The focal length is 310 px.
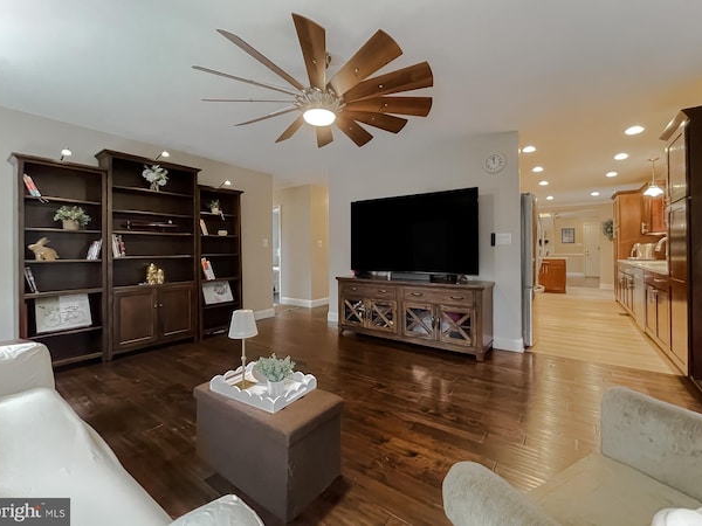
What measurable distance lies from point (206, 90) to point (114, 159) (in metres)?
1.77

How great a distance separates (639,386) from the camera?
8.45ft

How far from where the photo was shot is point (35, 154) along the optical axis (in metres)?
3.25

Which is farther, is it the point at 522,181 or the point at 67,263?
the point at 522,181

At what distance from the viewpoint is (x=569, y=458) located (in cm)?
170

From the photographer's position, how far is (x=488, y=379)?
2799 mm

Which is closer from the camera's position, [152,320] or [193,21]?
[193,21]

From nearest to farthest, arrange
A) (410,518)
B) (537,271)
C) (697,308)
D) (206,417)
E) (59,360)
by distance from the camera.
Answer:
(410,518) < (206,417) < (697,308) < (59,360) < (537,271)

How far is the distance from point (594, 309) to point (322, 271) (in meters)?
5.30

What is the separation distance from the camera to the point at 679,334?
9.08ft

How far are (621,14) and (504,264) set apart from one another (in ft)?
7.73

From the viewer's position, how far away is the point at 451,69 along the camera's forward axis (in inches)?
93.0

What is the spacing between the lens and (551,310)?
19.0 ft

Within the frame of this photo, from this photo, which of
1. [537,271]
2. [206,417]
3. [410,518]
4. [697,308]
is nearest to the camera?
[410,518]

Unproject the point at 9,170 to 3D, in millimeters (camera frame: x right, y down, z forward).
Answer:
(-3257, -891, 3103)

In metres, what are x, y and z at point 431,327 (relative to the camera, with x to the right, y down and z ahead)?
(0.92, 0.74, 3.58)

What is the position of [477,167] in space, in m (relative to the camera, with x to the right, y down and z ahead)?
(1.54, -1.15, 3.75)

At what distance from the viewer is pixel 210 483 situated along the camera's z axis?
62.9 inches

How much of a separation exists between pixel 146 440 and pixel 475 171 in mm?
3965

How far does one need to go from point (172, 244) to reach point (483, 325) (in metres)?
4.01

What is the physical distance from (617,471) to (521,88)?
2.75m

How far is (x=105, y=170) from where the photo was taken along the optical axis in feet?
11.2

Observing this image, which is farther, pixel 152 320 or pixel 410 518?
pixel 152 320
